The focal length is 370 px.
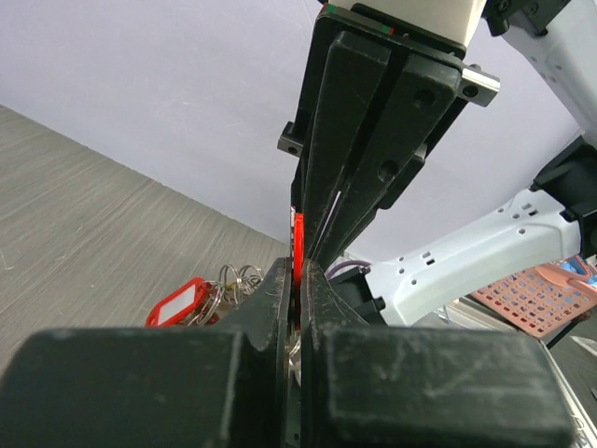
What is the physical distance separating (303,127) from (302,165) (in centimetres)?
2.4

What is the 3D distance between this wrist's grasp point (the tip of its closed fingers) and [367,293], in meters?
0.24

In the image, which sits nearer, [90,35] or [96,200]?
[96,200]

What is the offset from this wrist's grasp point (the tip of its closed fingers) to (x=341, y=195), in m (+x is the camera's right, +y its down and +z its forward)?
(0.022, -0.030, 0.014)

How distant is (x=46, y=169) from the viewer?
52.8 centimetres

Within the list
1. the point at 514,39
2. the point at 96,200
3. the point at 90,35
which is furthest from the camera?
the point at 90,35

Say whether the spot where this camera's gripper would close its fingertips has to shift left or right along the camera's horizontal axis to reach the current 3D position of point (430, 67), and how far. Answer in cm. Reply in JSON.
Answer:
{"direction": "right", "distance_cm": 5.1}

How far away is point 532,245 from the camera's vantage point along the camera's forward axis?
1.079 feet

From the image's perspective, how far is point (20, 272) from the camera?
0.39 metres

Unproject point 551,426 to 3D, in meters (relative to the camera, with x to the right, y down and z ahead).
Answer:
(0.021, 0.016, 0.029)

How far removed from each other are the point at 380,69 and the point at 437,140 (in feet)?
0.20

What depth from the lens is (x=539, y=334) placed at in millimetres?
801

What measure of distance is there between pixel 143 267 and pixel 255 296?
0.42 m

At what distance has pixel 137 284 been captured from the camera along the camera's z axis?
1.459ft

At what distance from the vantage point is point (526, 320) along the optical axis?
2.607ft

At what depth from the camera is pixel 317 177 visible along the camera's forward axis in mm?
162

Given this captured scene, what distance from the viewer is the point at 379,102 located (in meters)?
0.15

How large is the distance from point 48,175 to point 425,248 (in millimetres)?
520

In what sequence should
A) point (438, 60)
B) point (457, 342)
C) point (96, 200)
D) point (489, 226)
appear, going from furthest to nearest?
point (96, 200), point (489, 226), point (438, 60), point (457, 342)

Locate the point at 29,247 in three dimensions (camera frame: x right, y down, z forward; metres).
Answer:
(-0.309, 0.025, 0.415)

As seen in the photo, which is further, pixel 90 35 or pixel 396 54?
pixel 90 35

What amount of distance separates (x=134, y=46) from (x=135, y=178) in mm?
214

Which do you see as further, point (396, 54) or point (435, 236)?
point (435, 236)

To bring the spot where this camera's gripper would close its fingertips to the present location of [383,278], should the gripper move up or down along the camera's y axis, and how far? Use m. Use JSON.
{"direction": "down", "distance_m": 0.037}

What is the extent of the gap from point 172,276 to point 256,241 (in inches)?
7.16

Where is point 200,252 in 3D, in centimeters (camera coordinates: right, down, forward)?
(-14.6, 4.0, 54.1)

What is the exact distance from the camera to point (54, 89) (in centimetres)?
63.5
